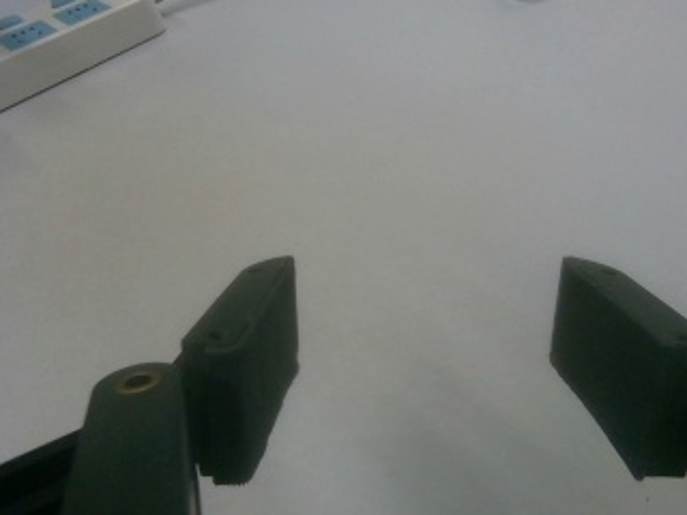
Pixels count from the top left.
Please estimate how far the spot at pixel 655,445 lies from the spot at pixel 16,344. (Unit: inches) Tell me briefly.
Approximately 9.5 inches.
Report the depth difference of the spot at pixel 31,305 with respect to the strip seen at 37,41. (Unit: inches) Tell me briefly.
About -4.2 inches.
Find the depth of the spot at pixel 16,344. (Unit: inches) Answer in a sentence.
Its depth is about 8.5 inches.
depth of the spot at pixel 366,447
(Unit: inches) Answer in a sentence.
I'd say 6.5 inches.
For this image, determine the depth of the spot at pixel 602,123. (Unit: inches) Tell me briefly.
Roughly 9.8 inches from the viewpoint.
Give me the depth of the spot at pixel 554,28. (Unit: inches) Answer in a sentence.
Its depth is about 12.3 inches.
